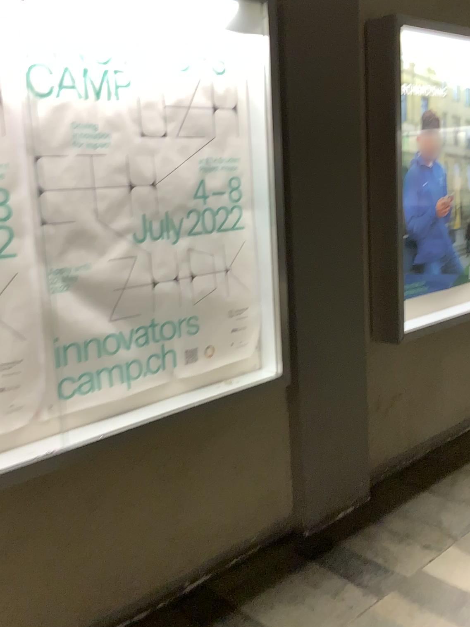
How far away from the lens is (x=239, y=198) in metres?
2.51

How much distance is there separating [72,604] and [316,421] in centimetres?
119

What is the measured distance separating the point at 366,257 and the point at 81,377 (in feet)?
4.69

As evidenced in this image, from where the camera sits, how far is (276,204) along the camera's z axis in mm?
2593

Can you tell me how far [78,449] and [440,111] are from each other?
2.43m

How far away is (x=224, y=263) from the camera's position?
98.3 inches

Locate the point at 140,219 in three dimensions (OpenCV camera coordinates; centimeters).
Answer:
(-32, -32, 223)

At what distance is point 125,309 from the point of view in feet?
7.33

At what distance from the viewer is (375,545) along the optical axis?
2.81 meters

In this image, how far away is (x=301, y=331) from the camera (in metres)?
2.76

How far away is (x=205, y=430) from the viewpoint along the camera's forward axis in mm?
2589

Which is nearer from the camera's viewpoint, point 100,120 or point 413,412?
point 100,120

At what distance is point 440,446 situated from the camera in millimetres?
3666

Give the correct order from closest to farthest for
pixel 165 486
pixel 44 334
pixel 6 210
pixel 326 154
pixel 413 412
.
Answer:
pixel 6 210 → pixel 44 334 → pixel 165 486 → pixel 326 154 → pixel 413 412

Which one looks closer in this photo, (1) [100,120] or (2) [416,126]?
(1) [100,120]

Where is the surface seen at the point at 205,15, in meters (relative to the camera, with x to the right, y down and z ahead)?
(-0.10, -1.01, 2.18)

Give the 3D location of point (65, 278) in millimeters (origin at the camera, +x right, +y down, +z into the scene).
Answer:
(-527, -109, 2078)

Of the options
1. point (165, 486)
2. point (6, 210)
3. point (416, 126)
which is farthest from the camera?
point (416, 126)

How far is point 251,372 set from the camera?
8.75ft

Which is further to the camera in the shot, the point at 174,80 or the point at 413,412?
the point at 413,412

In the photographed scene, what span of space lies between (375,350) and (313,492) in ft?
2.47

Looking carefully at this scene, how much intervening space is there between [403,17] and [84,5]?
1743 mm

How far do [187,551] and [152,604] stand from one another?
22cm
